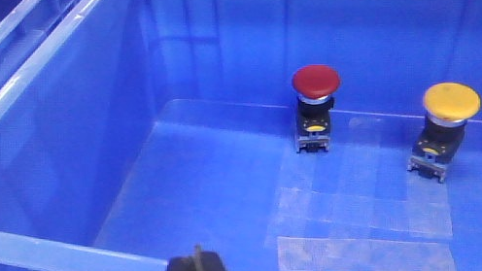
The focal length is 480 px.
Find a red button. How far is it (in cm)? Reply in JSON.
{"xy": [316, 81], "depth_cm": 40.3}
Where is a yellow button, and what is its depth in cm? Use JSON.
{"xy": [452, 101], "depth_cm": 36.0}
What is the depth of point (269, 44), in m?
0.451
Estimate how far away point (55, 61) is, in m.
0.330
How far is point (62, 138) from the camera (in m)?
0.344
